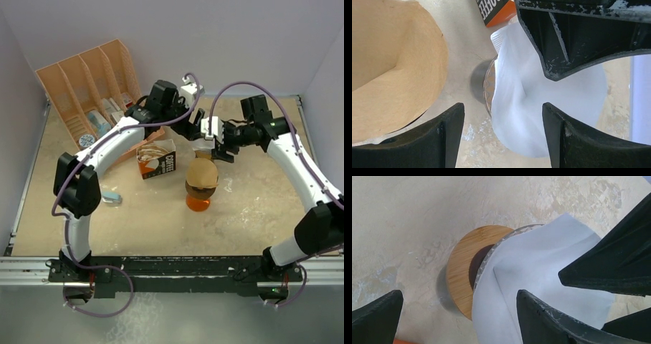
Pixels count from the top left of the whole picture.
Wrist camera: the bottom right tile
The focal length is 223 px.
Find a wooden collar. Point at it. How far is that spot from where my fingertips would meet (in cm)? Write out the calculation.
Where the fingertips would meet: at (459, 294), depth ~ 14.8 cm
Wooden collar: at (460, 267), depth ~ 20.7 cm
Forward = object depth - fingertip depth = 20.7 - 14.8 = 5.9 cm
Right of the fingertips ~ -0.2 cm
Down from the fingertips ~ -1.6 cm
Total distance = sqrt(forward**2 + right**2 + down**2) = sqrt(5.9**2 + (-0.2)**2 + (-1.6)**2) = 6.1 cm
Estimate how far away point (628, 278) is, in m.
0.108
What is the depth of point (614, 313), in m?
0.419
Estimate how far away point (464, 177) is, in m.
0.380
